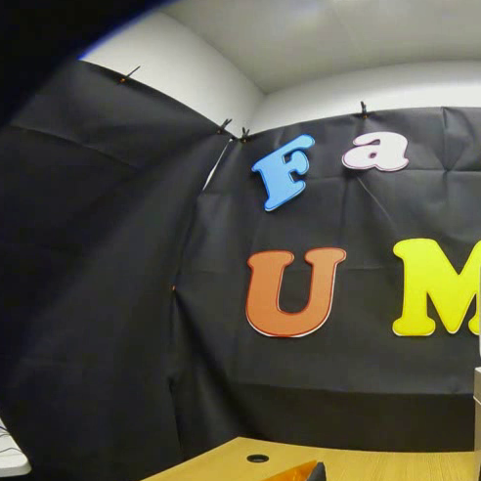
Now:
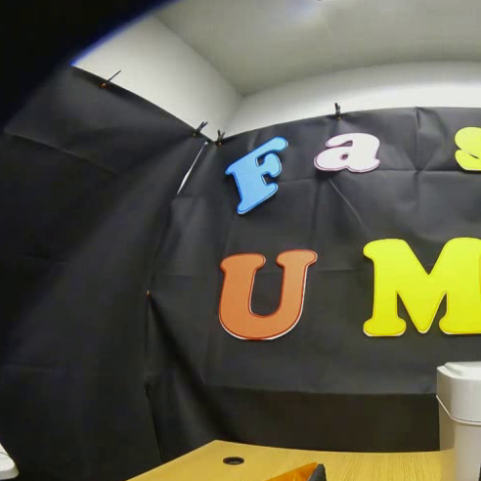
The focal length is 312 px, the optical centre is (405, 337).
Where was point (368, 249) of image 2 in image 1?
[397, 248]
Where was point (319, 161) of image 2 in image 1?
[347, 160]
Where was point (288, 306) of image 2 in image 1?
[317, 304]
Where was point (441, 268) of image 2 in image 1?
[471, 268]
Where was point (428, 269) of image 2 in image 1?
[458, 269]
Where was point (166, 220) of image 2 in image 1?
[192, 216]
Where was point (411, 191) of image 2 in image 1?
[440, 190]
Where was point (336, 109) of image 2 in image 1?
[362, 107]
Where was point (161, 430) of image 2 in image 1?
[184, 427]
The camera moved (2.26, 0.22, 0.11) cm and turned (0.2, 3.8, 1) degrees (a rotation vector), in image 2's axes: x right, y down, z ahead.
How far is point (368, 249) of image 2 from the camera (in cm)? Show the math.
Same point in image 1: (397, 248)
Lens distortion: too large to triangulate
Depth ≈ 79.1 cm
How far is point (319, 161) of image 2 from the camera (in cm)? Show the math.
Same point in image 1: (347, 160)
Lens distortion: too large to triangulate
Depth ≈ 82.6 cm
